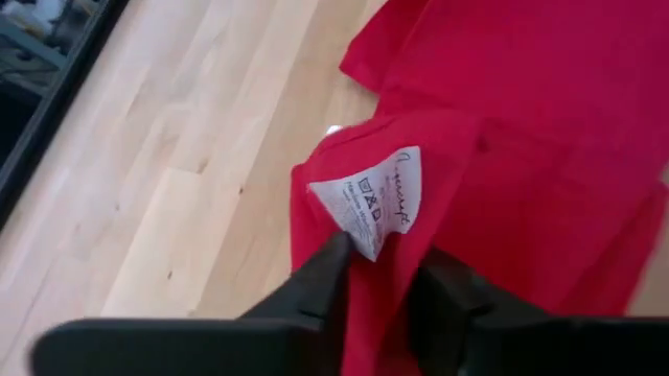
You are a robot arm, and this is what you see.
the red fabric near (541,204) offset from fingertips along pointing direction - 2.5in.
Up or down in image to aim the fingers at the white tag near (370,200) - Up.
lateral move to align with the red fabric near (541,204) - Right by 3.7in.
